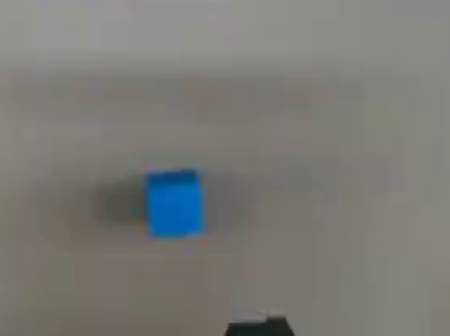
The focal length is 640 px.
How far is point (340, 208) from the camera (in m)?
0.462
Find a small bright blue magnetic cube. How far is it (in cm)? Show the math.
Position in the image: (173, 190)
Endpoints: (173, 171), (177, 237)
Size in the image = √((177 - 173)² + (237 - 171)²) = 66 px
True size ≈ 4.5 cm
Depth = focal length × true size / size in the image = 640 × 4.5 / 66 = 43.6 cm
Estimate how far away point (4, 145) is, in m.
0.451
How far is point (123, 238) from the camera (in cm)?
46.7
